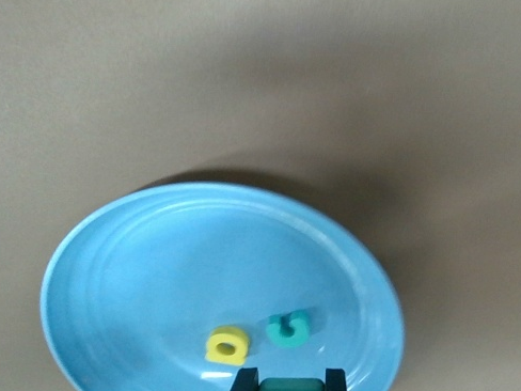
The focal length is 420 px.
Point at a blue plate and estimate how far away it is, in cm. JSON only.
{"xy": [174, 262], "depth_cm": 22.7}
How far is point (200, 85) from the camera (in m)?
0.188
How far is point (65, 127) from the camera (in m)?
0.196
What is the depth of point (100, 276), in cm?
22.7
